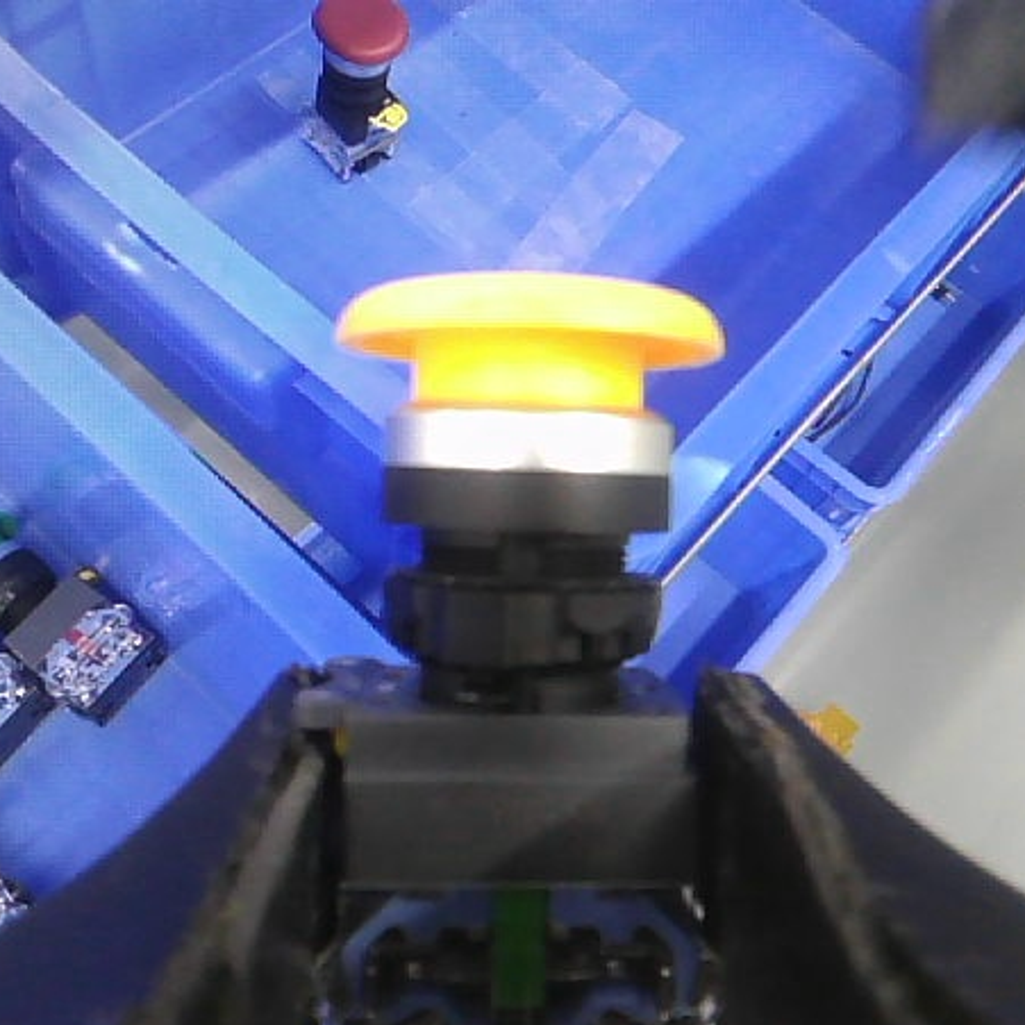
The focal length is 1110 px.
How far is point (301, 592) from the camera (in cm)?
26.0
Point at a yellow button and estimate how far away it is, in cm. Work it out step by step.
Location: (492, 339)
Endpoints: (339, 334), (723, 346)
Size in the image = √((723 - 339)² + (346 - 334)²) = 384 px
True size ≈ 3.8 cm
Distance from the camera = focal length · true size / size in the image = 1110 · 3.8 / 384 = 11.0 cm
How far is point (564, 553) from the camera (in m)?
0.110
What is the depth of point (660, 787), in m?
0.107
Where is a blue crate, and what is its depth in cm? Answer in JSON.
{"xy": [732, 153], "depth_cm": 56.1}
